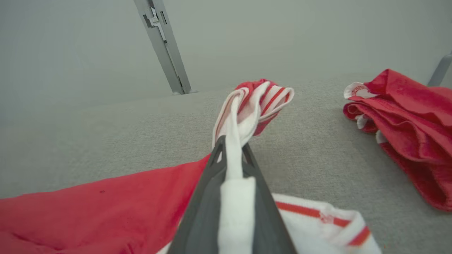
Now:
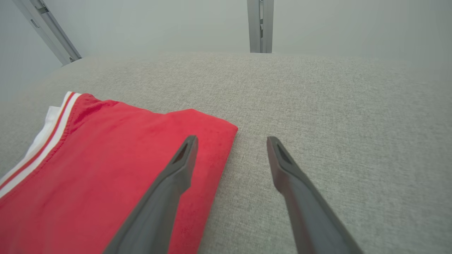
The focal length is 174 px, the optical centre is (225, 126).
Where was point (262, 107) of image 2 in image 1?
[144, 152]
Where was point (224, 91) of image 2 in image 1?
[117, 144]
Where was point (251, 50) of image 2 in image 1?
[174, 91]
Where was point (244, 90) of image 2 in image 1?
[134, 139]
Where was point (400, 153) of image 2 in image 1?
hidden
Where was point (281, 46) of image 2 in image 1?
[198, 82]
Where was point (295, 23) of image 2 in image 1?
[202, 62]
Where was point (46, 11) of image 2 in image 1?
out of view
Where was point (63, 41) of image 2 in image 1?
out of view
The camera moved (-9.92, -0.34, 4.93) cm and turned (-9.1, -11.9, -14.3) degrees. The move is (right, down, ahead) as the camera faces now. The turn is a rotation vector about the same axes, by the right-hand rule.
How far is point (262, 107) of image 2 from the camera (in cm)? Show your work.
Match in image 1: (144, 152)
Lens distortion: small
Corrected for the turn = (144, 152) rotated by (9.1, 11.9, 14.3) degrees = (184, 109)
Parallax in x = 184 − 262 = -78 px
Pixels from centre = 184 − 225 = -41 px
Depth = (focal length × move right − pixels from centre × move ahead) ÷ parallax = (174 × (-9.92) − (-41) × 4.93) ÷ (-78) = (-1726.08 − (-202.13)) ÷ (-78) = -1523.95 ÷ (-78) = 19.5 cm
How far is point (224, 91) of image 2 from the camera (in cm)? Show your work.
Match in image 1: (117, 144)
Lens distortion: small
Corrected for the turn = (117, 144) rotated by (9.1, 11.9, 14.3) degrees = (163, 96)
Parallax in x = 163 − 224 = -61 px
Pixels from centre = 163 − 225 = -62 px
Depth = (focal length × move right − pixels from centre × move ahead) ÷ parallax = (174 × (-9.92) − (-62) × 4.93) ÷ (-61) = (-1726.08 − (-305.66)) ÷ (-61) = -1420.42 ÷ (-61) = 23.3 cm
